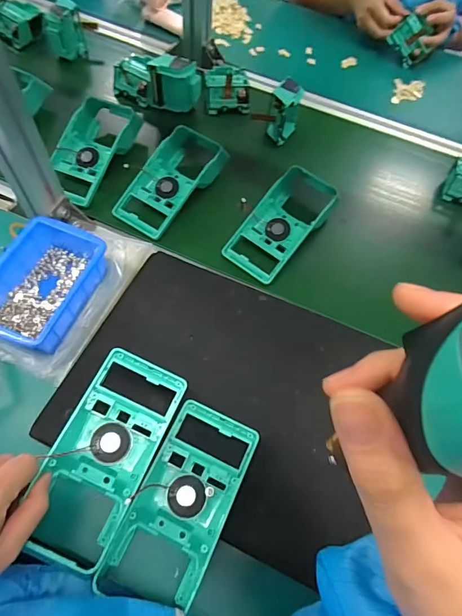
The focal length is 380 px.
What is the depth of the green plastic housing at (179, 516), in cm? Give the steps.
Edges: (195, 401), (114, 581)
True size ≈ 18.0 cm
Size in the image = √((195 - 114)² + (581 - 401)²) = 197 px
Depth = focal length · true size / size in the image = 380 · 18.0 / 197 = 34.7 cm
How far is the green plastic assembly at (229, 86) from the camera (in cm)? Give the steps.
Edges: (226, 64), (226, 112)
True size ≈ 8.5 cm
Size in the image = 112 - 64 = 48 px
Depth = focal length · true size / size in the image = 380 · 8.5 / 48 = 67.3 cm
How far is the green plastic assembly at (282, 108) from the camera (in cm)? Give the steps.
Edges: (291, 78), (276, 145)
True size ≈ 11.4 cm
Size in the image = √((291 - 276)² + (145 - 78)²) = 69 px
Depth = focal length · true size / size in the image = 380 · 11.4 / 69 = 62.8 cm
